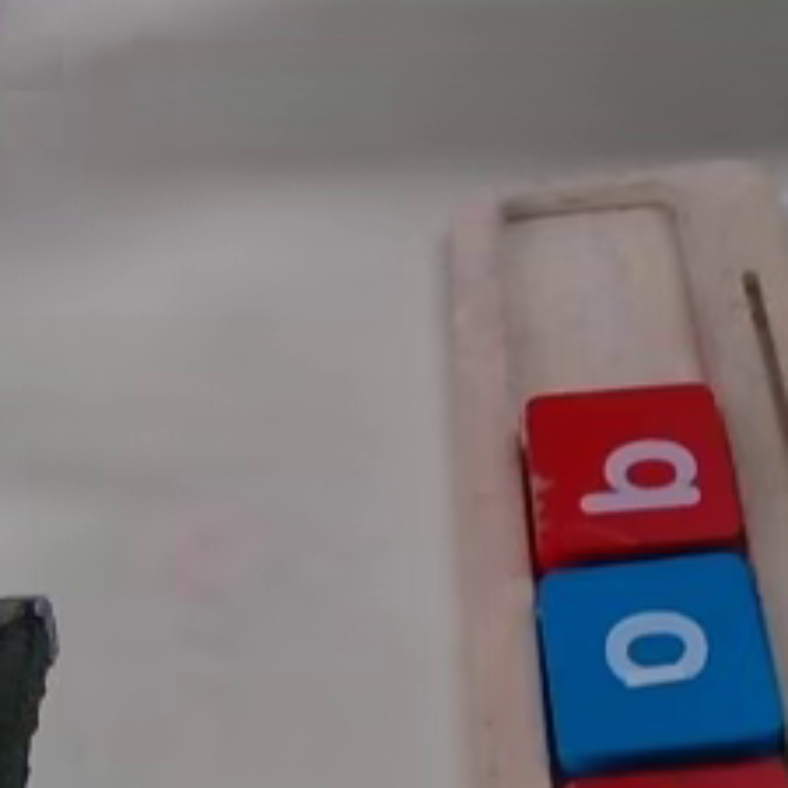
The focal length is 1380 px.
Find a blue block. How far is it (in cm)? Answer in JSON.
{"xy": [653, 646], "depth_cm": 19.0}
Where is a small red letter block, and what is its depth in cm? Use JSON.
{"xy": [628, 467], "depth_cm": 20.8}
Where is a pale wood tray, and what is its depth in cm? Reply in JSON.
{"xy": [646, 278], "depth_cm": 24.1}
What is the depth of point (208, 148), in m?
0.275
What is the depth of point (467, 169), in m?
0.264
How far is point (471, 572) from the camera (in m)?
0.207
